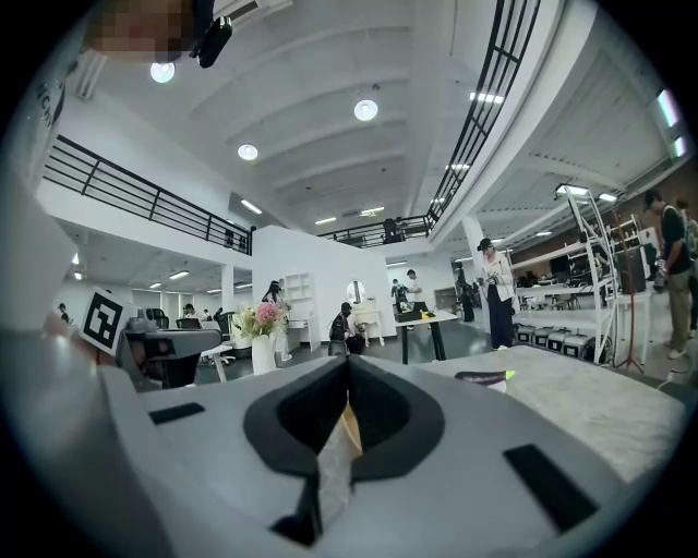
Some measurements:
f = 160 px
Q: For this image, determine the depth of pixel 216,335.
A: 0.6 ft
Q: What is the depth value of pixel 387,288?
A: 11.6 ft
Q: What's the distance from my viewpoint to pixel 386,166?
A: 15.3 ft
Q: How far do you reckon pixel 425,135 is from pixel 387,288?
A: 12.9 ft
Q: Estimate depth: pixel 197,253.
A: 10.0 ft
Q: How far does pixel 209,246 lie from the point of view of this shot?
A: 11.0 ft
